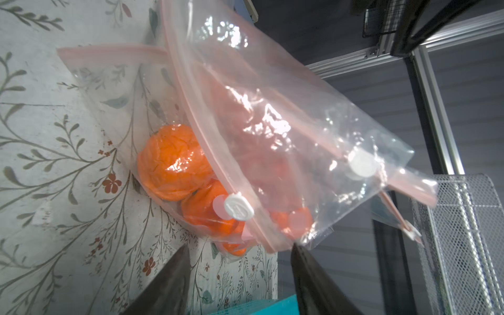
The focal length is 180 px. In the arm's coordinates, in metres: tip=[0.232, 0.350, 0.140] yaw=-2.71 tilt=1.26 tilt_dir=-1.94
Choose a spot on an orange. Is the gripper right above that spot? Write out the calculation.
Orange: at (174, 166)
Going straight down, the gripper lands at: (103, 235)
Gap right in the picture ~ 0.010 m
Gap up in the picture ~ 0.053 m
Picture right, in the arm's axes = (cos(yaw), sin(yaw)) = (cos(-2.71), sin(-2.71)) = (-0.908, -0.418)
Picture up, in the arm's axes = (-sin(yaw), cos(yaw)) = (0.418, -0.908)
Move = gap right * picture right + gap up * picture up = 0.010 * (-0.908, -0.418) + 0.053 * (0.418, -0.908) = (0.013, -0.052) m
New position = tip + move = (0.232, 0.350) + (0.013, -0.052) = (0.245, 0.298) m
Length of the move = sqrt(0.013**2 + (-0.052)**2) = 0.054 m
Lined up (within 0.02 m)? 0.054 >= 0.02, so no
